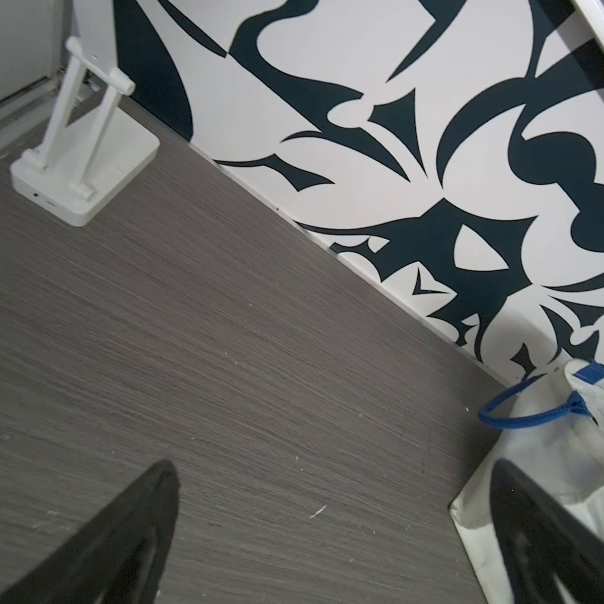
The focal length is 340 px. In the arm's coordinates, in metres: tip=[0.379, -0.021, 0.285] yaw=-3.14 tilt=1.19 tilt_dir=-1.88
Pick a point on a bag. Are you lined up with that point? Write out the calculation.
Bag: at (600, 449)
Going straight down, the gripper lands at: (122, 524)
Gap right in the image: about 0.416 m
Gap up in the image: about 0.066 m
Image right, in the arm's axes = (cos(yaw), sin(yaw)) = (cos(-3.14), sin(-3.14)) = (-1.000, -0.002)
Image up, in the arm's axes = (-sin(yaw), cos(yaw)) = (0.002, -1.000)
Move = gap right * image right + gap up * image up = 0.416 * (-1.000, -0.002) + 0.066 * (0.002, -1.000) = (-0.416, -0.067) m
Target = tip + move = (0.379, -0.021) + (-0.416, -0.067) = (-0.037, -0.088) m
Distance to move = sqrt((-0.416)^2 + (-0.067)^2) = 0.421 m
Lined up (within 0.02 m)? 0.421 >= 0.02, so no
